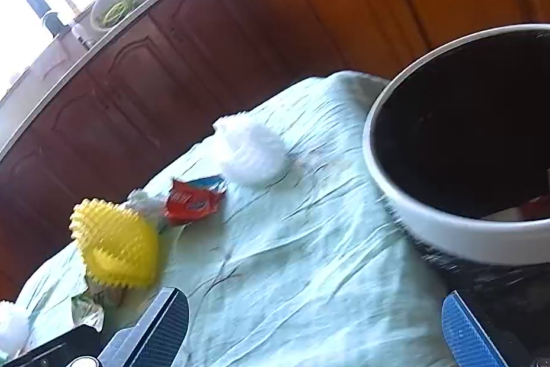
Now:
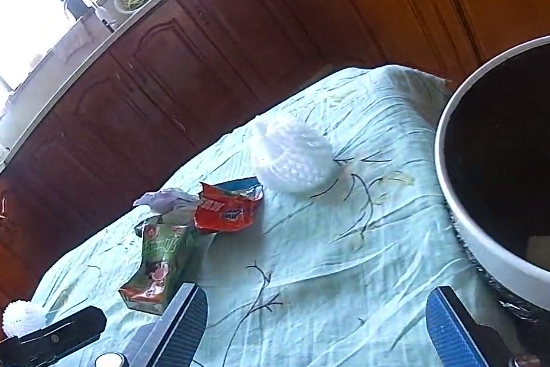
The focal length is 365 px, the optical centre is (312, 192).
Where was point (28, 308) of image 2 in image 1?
[11, 310]
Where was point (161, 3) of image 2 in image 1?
[135, 21]
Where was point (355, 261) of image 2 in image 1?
[301, 233]
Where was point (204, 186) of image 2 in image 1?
[174, 182]
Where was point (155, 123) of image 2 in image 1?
[130, 139]
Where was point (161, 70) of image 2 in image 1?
[135, 87]
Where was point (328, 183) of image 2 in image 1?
[281, 173]
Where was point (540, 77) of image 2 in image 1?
[468, 71]
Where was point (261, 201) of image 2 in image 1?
[224, 194]
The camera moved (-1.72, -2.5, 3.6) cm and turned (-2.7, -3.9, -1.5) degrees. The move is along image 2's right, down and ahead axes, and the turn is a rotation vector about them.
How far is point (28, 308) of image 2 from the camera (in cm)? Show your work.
Match in image 1: (11, 310)
Lens distortion: too large to triangulate
Depth: about 41.2 cm
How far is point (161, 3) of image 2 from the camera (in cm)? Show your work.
Match in image 1: (135, 21)
Lens distortion: too large to triangulate
Depth: about 122.0 cm
